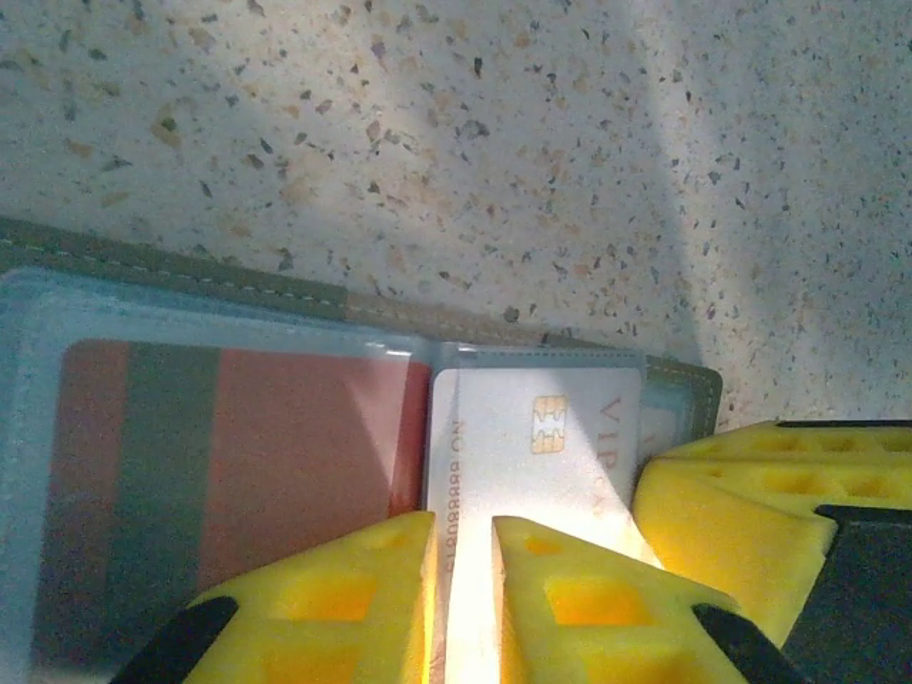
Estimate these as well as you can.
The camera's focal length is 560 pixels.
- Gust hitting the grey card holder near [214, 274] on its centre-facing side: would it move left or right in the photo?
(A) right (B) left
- (B)
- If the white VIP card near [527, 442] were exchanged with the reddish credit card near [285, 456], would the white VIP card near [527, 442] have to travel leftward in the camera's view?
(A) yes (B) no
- (A)
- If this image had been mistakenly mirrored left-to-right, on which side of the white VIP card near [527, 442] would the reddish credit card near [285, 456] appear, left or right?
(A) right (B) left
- (A)
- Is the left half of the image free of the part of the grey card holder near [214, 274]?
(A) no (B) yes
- (A)
